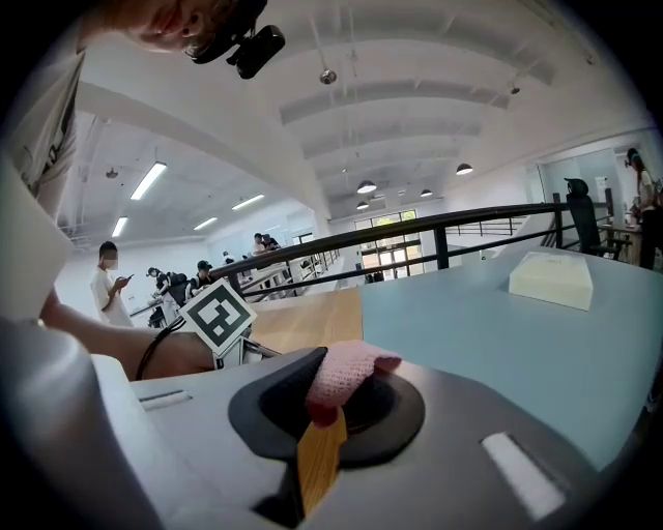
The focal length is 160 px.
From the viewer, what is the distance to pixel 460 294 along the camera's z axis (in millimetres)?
415

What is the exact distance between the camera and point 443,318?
0.341m

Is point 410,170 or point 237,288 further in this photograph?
point 410,170

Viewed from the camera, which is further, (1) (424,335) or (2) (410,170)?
(2) (410,170)

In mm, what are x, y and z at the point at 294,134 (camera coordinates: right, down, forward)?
(-898, -3333, 3103)

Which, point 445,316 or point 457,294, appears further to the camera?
point 457,294

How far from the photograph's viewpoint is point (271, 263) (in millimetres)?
1002

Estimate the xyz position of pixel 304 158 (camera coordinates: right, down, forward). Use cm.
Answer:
(-81.3, -330.7, 409.3)

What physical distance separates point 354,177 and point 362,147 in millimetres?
1792

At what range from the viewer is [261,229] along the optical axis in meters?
5.678

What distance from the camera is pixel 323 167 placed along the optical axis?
4888mm

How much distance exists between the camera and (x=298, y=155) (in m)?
3.643

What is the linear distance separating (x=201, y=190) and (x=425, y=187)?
29.016 ft

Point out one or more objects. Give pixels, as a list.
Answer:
- cloth (348,373)

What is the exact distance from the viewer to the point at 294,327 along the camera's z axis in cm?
50.1

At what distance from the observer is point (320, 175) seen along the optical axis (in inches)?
210.30

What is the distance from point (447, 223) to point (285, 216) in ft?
18.764

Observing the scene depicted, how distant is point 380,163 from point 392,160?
43.5cm
